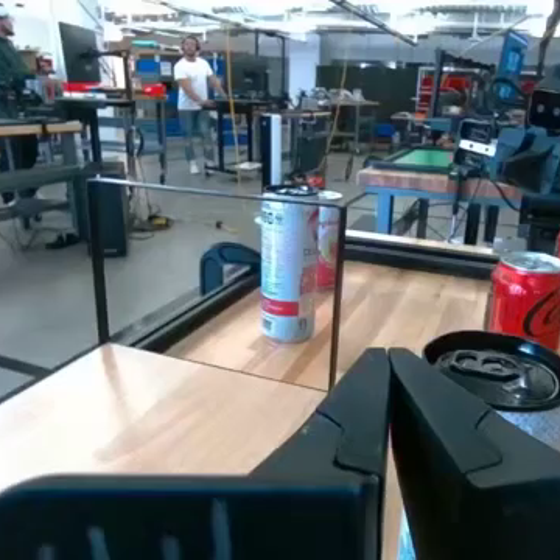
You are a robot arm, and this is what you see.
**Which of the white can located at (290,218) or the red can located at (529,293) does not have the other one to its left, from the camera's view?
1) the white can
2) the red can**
1) the white can

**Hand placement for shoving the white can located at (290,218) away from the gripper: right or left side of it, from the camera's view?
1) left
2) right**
2) right

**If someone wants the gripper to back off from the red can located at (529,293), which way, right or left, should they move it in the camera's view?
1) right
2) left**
2) left

